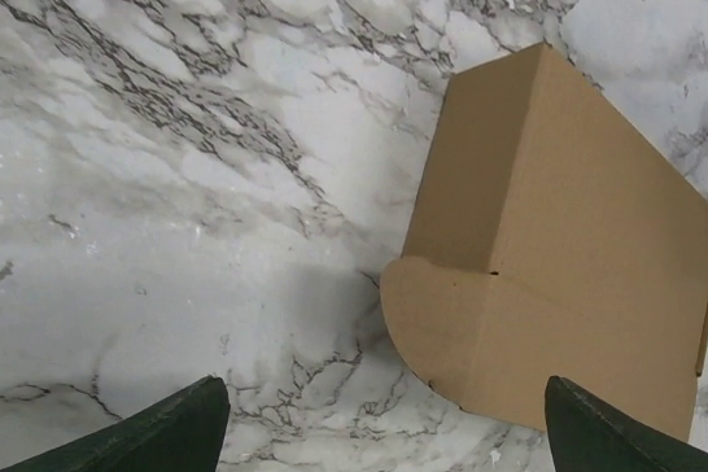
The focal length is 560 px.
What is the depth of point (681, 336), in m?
0.292
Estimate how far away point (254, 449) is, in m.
0.199
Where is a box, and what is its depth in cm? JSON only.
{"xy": [553, 278], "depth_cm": 21.8}
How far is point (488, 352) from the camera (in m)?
0.197
